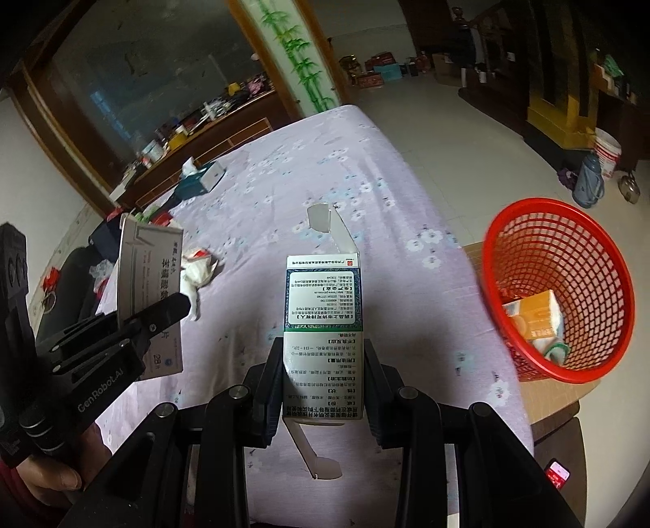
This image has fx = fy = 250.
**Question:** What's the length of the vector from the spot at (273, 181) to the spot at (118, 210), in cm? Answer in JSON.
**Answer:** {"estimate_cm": 141.7}

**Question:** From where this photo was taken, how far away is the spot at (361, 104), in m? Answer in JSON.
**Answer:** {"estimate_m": 2.601}

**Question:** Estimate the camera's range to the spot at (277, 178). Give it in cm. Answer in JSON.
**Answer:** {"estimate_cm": 48.1}

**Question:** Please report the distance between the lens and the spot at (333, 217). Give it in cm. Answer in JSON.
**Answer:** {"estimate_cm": 15.5}

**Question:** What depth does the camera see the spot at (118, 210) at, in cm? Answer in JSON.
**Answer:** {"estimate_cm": 117.5}

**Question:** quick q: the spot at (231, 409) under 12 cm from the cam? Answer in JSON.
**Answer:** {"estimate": true}

